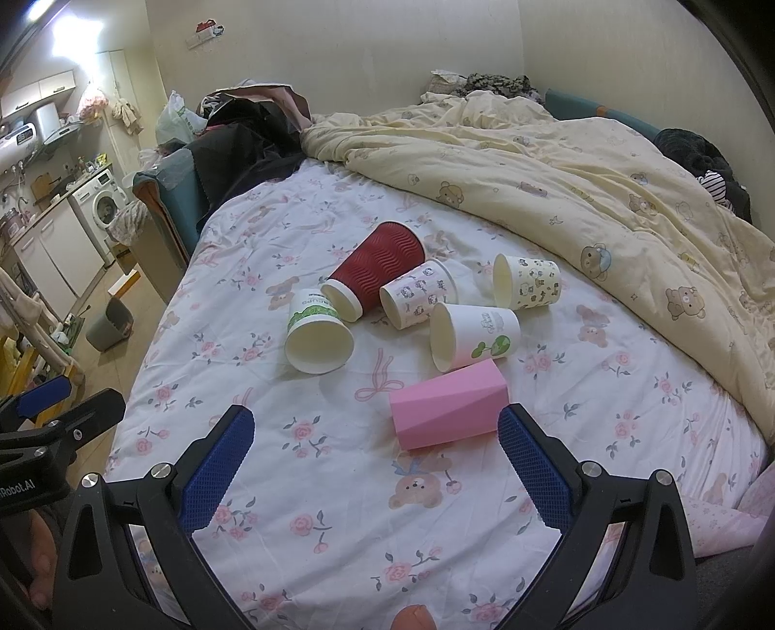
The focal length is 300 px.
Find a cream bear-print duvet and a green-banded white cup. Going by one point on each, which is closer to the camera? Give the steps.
Cream bear-print duvet: pixel (581, 175), depth ≈ 48.1 cm
Green-banded white cup: pixel (317, 332), depth ≈ 29.3 cm
Compare the depths: 29.3 < 48.1
Answer: green-banded white cup
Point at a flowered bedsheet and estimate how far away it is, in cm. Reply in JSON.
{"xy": [271, 243], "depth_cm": 50.6}
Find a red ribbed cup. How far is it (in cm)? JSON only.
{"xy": [376, 276], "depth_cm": 35.3}
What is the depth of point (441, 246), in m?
0.46
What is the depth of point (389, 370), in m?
0.32
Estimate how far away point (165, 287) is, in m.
0.88
